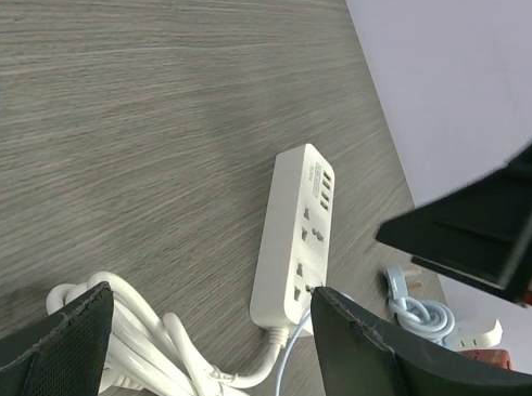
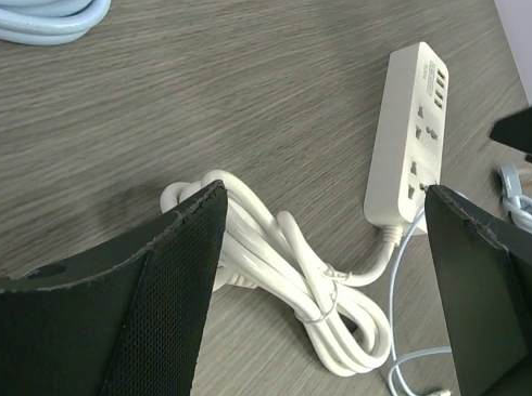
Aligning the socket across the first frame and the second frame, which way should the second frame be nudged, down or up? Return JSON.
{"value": "down"}

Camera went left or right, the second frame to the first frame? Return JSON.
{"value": "right"}

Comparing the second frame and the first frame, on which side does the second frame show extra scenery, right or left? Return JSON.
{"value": "left"}

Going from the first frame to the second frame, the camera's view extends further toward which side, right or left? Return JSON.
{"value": "left"}

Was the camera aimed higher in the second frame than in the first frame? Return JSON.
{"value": "no"}

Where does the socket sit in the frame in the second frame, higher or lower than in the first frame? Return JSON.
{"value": "higher"}

